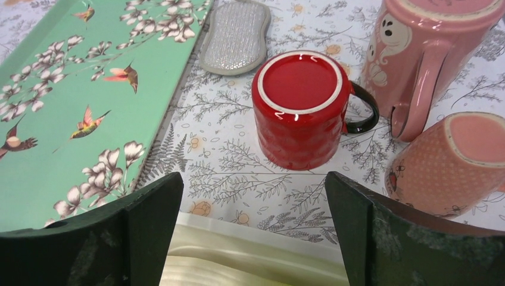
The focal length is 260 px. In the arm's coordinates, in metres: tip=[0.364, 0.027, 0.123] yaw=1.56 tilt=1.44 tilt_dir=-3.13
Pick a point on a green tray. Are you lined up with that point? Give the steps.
Green tray: at (97, 62)
Going straight down, the gripper lands at: (270, 228)
Error right in the image ≈ -0.256 m
Error up in the image ≈ 0.251 m
Image right, in the arm's axes = (cos(yaw), sin(yaw)) = (cos(1.56), sin(1.56)) = (0.011, 1.000)
Image up, in the arm's axes = (-sin(yaw), cos(yaw)) = (-1.000, 0.011)
Move = error right × image right + error up × image up = -0.256 × (0.011, 1.000) + 0.251 × (-1.000, 0.011) = (-0.254, -0.253) m
Target = tip + move = (0.364, 0.027) + (-0.254, -0.253) = (0.110, -0.226) m
Length of the move = √((-0.254)² + (-0.253)²) = 0.359 m
Lined up (within 0.02 m)? 0.359 ≥ 0.02, so no
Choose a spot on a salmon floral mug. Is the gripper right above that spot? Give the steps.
Salmon floral mug: at (428, 35)
Going straight down, the gripper lands at: (270, 228)
Error right in the image ≈ 0.133 m
Error up in the image ≈ 0.108 m
Image right, in the arm's axes = (cos(yaw), sin(yaw)) = (cos(1.56), sin(1.56)) = (0.011, 1.000)
Image up, in the arm's axes = (-sin(yaw), cos(yaw)) = (-1.000, 0.011)
Move = error right × image right + error up × image up = 0.133 × (0.011, 1.000) + 0.108 × (-1.000, 0.011) = (-0.107, 0.134) m
Target = tip + move = (0.364, 0.027) + (-0.107, 0.134) = (0.257, 0.161) m
Length of the move = √((-0.107)² + 0.134²) = 0.171 m
Lined up (within 0.02 m)? 0.171 ≥ 0.02, so no
